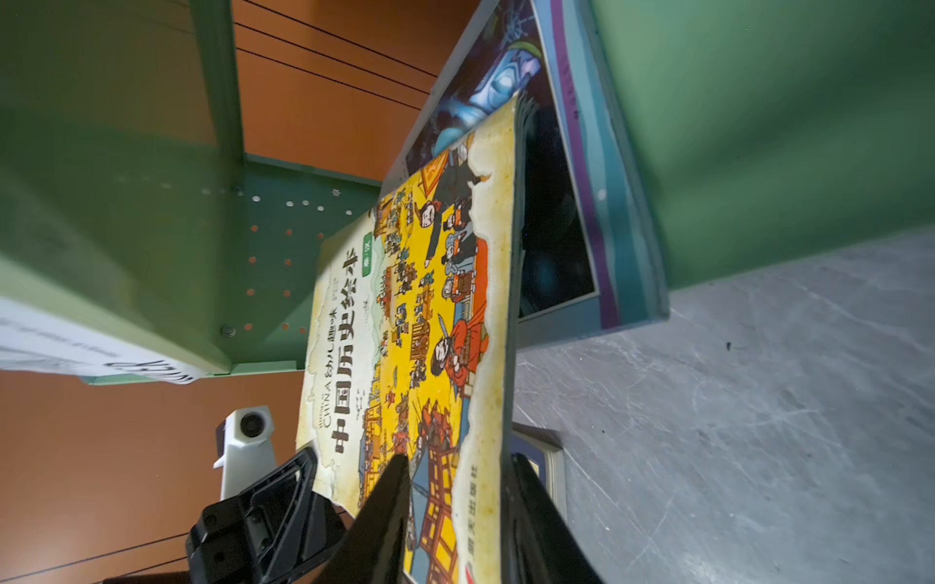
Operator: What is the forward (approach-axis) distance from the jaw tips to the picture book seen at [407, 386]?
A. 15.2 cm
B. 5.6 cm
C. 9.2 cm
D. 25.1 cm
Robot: B. 5.6 cm
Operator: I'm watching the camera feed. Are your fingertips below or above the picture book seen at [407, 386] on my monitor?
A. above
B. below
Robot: B. below
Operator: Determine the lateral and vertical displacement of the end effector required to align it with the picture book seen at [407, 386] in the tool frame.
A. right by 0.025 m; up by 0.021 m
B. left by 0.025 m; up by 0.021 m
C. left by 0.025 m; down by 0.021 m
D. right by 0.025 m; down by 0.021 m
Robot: C. left by 0.025 m; down by 0.021 m
